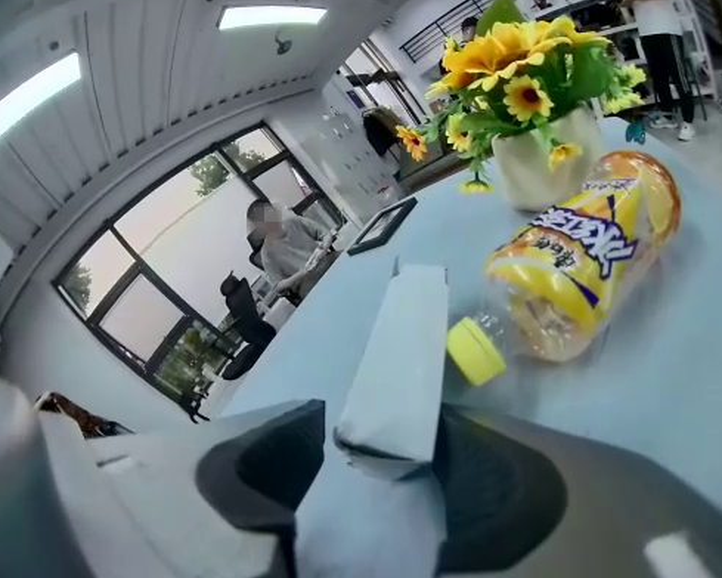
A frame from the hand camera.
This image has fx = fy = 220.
- Distance from camera: which is greater, the surface at (377, 107) or the surface at (282, 436)?
Options: the surface at (282, 436) | the surface at (377, 107)
- the surface at (377, 107)
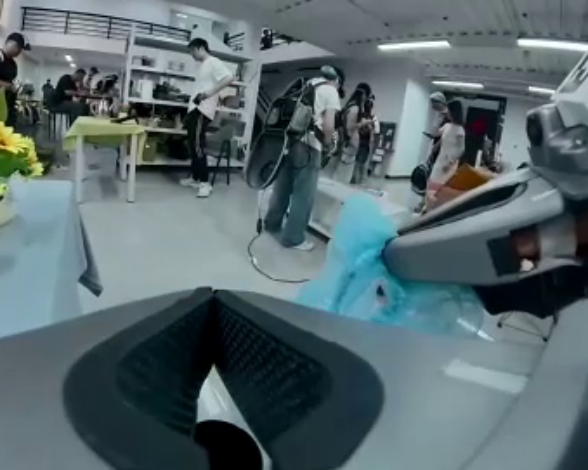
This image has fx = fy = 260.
- Distance from camera: which is greater, the surface at (427, 124) or the surface at (179, 144)?
Options: the surface at (179, 144) | the surface at (427, 124)
- the surface at (427, 124)
